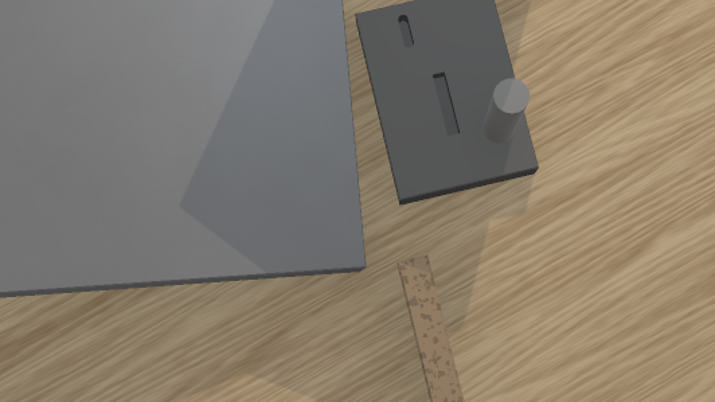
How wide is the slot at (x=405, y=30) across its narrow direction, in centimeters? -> 0.4
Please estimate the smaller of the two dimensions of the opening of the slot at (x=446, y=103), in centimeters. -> 0.5
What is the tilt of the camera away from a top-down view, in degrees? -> 12
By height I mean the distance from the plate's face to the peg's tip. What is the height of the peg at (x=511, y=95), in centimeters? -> 4.0
